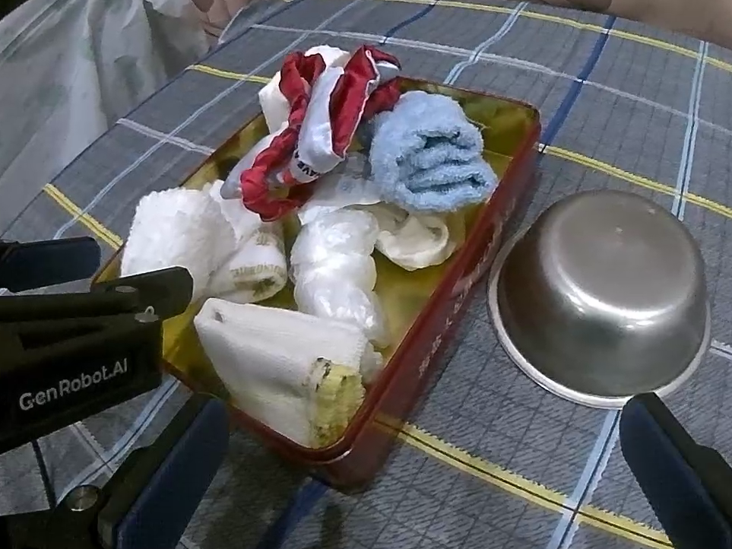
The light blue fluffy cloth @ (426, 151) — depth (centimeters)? ~21.6cm
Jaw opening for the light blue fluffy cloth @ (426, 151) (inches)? ~2.2in
